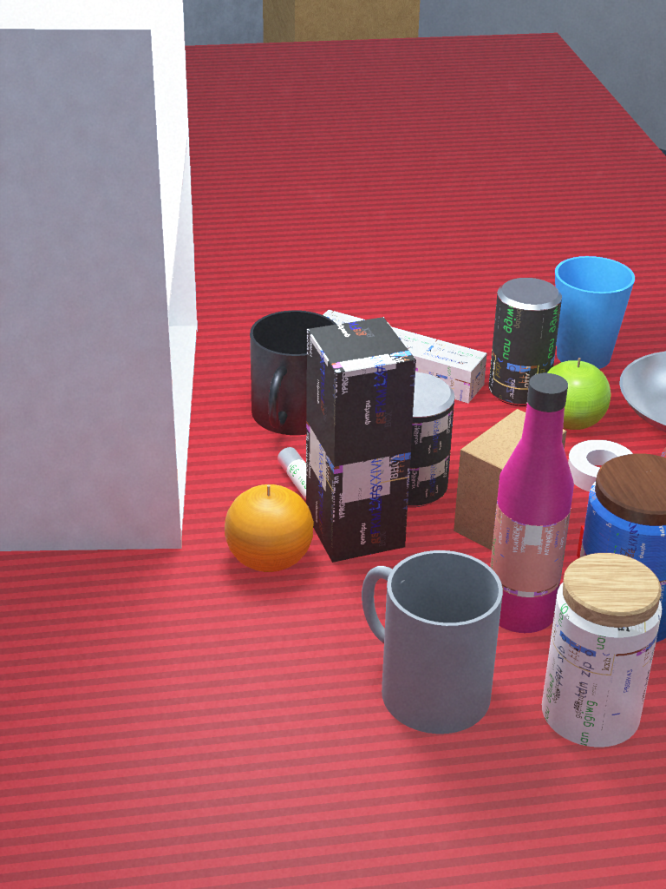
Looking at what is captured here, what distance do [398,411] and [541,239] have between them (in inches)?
27.37

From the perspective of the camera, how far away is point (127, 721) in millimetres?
1089

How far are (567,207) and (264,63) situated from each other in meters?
0.695

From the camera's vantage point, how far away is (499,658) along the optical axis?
1154 mm

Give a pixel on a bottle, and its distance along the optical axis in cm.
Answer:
(533, 511), 110.7 cm

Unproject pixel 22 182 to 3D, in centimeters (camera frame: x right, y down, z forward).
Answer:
(-23.6, -19.9, 105.8)

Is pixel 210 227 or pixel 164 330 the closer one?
pixel 164 330

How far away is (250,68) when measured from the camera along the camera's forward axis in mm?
2308

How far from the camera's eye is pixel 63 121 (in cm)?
103.3

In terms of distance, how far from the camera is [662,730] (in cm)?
109.0

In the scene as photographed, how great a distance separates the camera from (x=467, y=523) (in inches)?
50.23

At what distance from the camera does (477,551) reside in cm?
126.9

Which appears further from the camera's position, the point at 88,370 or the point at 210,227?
the point at 210,227

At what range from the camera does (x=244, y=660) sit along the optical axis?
3.765 feet

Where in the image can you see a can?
(523,337)

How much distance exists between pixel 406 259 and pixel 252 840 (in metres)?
0.924

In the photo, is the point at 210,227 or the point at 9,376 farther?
the point at 210,227

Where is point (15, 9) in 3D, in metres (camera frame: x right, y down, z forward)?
(-0.235, -0.321, 1.029)

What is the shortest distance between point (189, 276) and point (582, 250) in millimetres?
532
